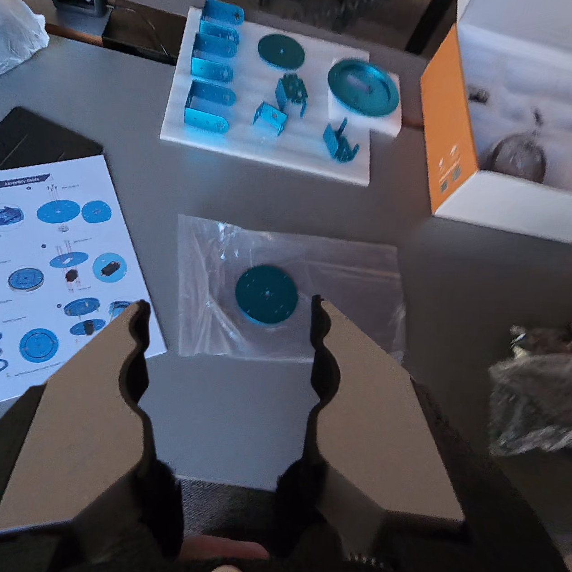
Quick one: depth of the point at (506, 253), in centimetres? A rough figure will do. 61
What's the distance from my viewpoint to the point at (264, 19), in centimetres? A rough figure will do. 70
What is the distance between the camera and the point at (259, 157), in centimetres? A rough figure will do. 56
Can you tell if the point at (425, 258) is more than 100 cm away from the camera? No
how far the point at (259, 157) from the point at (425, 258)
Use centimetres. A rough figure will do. 28
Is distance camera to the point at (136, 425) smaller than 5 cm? No
